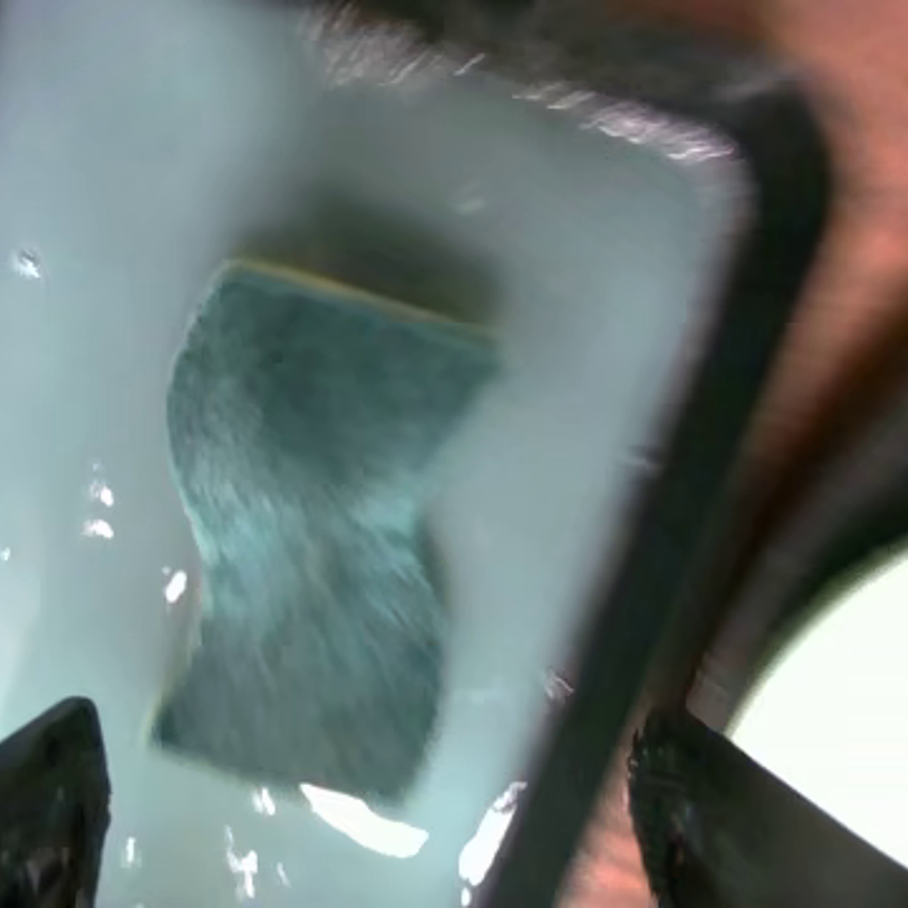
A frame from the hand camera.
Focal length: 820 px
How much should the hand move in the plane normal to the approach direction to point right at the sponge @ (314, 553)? Go 1.1 cm to the left and 2.7 cm down.
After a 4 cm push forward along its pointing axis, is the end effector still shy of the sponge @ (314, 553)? yes
